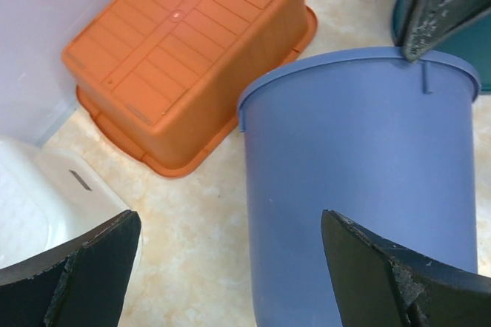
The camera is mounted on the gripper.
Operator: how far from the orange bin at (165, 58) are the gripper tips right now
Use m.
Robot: That's about 0.36 meters.
